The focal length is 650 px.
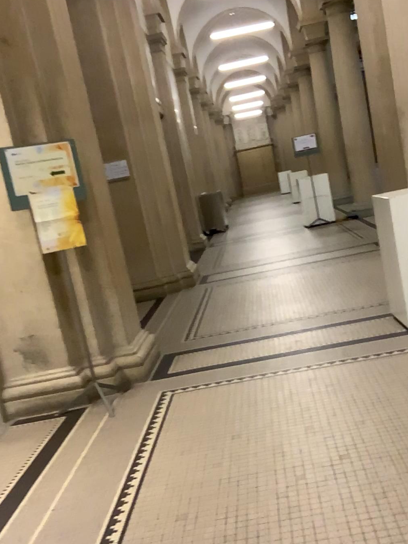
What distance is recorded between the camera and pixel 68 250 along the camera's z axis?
4699mm

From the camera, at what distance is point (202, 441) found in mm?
3492

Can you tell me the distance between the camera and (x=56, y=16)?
4.65 meters

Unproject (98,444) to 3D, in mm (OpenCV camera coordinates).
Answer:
(-610, 1003, 3775)

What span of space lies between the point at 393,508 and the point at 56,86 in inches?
142

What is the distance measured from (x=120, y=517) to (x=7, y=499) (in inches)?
29.6

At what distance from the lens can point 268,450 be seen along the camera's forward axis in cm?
320

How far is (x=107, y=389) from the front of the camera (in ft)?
15.6

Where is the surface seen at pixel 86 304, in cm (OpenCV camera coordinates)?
(-86, 24, 484)

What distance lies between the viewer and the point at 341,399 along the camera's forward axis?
368cm

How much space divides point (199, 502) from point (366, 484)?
2.41 feet

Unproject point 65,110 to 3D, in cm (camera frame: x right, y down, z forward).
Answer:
(-98, -114, 471)

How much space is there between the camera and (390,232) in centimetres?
473

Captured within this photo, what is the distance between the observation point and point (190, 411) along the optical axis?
13.1ft

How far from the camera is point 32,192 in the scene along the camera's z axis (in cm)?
436
